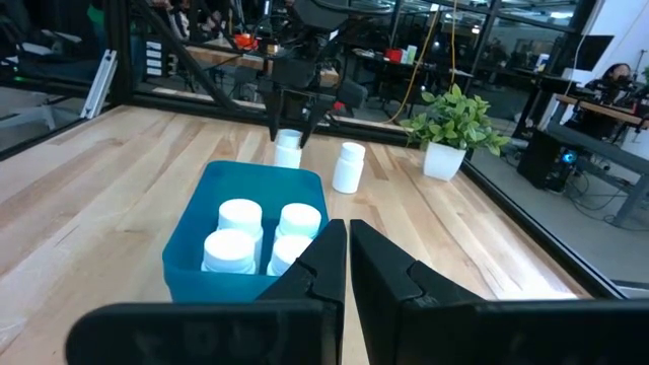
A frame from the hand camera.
(1) Estimate the camera-relative 3D coordinates of the bottle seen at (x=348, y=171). Units: millimeters. Axes: x right, y down, z forward.
Solution: [38, -15, 486]
